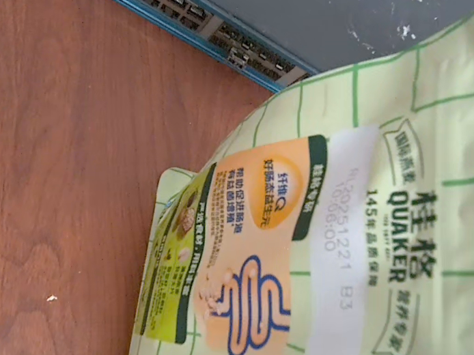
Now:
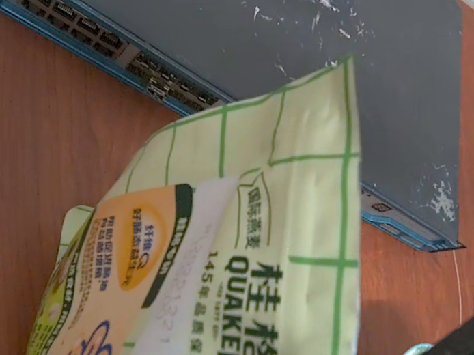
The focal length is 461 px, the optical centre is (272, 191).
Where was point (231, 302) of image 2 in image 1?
moved
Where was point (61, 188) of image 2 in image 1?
[155, 152]
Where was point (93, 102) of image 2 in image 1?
[180, 73]
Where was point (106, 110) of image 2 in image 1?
[192, 80]
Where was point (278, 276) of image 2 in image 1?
moved
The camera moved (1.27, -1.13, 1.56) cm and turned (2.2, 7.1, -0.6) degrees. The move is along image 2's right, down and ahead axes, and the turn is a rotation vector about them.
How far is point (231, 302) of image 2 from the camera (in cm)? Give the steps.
In image 1: it moved, so can't triangulate
Depth by eye ≈ 10.6 cm
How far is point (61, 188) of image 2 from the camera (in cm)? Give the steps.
In image 1: (155, 152)
Lens distortion: small
With the camera's turn undone = (155, 152) rotated by (-2.2, -7.1, 0.6) degrees = (93, 167)
Shift in x = 93 - 61 = 32 px
Pixels from centre = 93 - 272 = -179 px
Depth = (focal length × move right - pixels from centre × move ahead) / shift = (461 × 1.27 - (-179) × 1.56) / 32 = (585.47 - (-279.24)) / 32 = 864.71 / 32 = 27.0 cm
